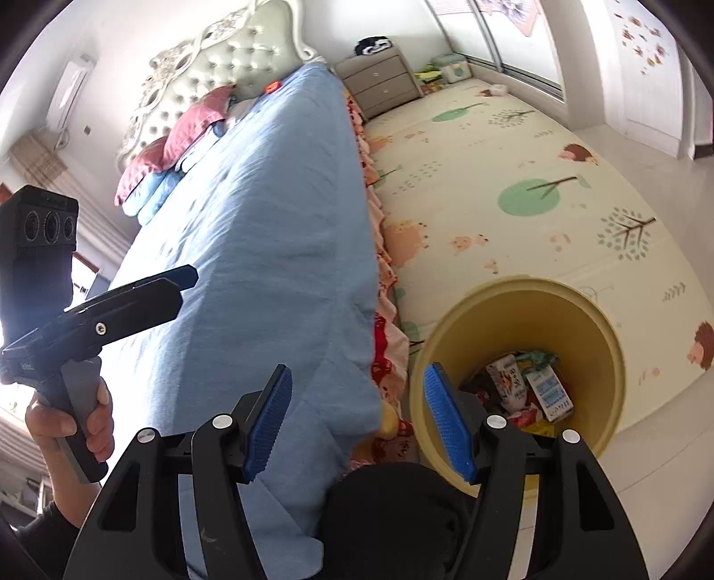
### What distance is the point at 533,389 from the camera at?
0.415 metres.

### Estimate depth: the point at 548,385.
0.395 metres.

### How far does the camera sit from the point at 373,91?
1.339 metres.

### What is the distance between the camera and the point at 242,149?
0.510 metres.

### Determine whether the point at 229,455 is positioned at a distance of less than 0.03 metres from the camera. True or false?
False.

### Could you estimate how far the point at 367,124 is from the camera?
1.465 metres.

